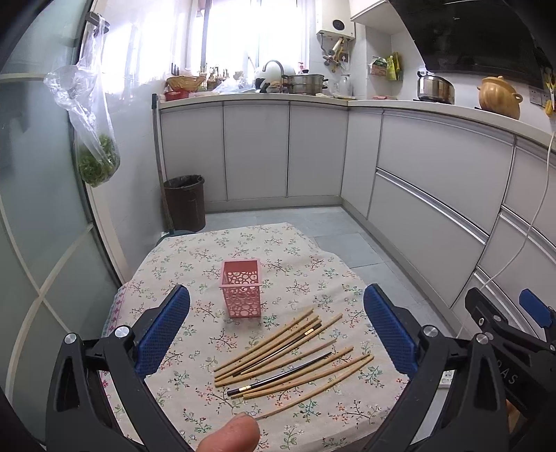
How much jaw opening does the pink perforated holder require? Use a full sentence.
To grasp the pink perforated holder, the gripper must open about 0.069 meters.
Estimate, in the real 3D scene, the distance from the dark bin at (184, 192) to the floral cloth at (302, 276). Use a full sentence.
The distance separating the dark bin at (184, 192) and the floral cloth at (302, 276) is roughly 0.827 meters.
Which is closer to where the photo was taken from, the floral cloth or the dark bin? Use a full sentence.
Between the dark bin and the floral cloth, the nearer to the camera turns out to be the floral cloth.
Range to the pink perforated holder? Use a full sentence.
The distance from the camera to the pink perforated holder is 0.437 meters.
